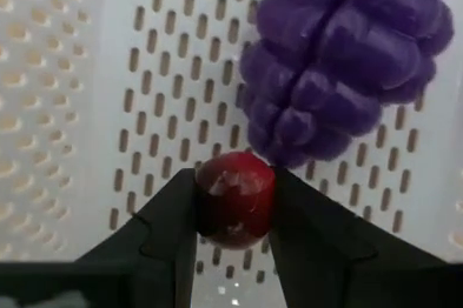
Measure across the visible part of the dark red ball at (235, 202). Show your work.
True span ≈ 2.3 cm
Edges: (235, 152), (235, 248)
Span in the image = 248 - 152 = 96 px
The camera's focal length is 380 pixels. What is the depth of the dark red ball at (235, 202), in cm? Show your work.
Distance = focal length * true span / span in the image = 380 * 2.3 / 96 = 9.1 cm
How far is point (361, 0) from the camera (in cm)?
9.1
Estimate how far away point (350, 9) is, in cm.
9.2
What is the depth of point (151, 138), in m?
0.133
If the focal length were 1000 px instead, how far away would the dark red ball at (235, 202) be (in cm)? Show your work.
Distance = focal length * true span / span in the image = 1000 * 2.3 / 96 = 24.0 cm
